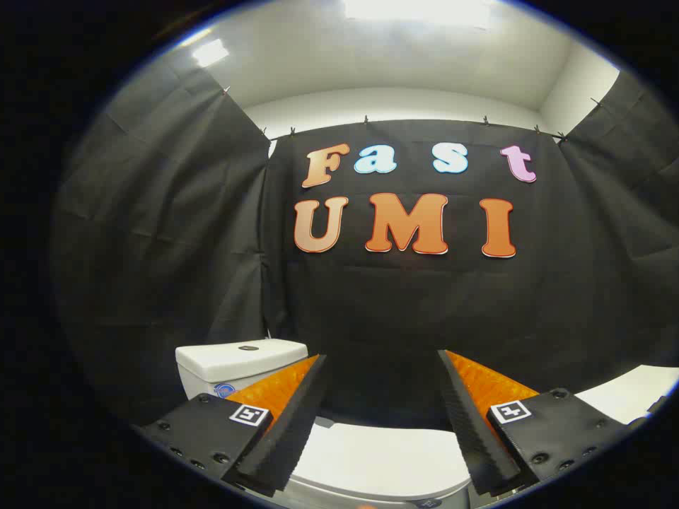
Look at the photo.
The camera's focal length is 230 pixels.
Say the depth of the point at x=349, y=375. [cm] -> Approx. 101.9 cm
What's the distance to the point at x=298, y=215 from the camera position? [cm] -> Approx. 128.9 cm
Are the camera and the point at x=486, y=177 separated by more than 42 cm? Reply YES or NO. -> YES
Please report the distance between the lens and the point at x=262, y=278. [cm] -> Approx. 124.2 cm
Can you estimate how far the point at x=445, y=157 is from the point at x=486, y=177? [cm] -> Approx. 26.6 cm
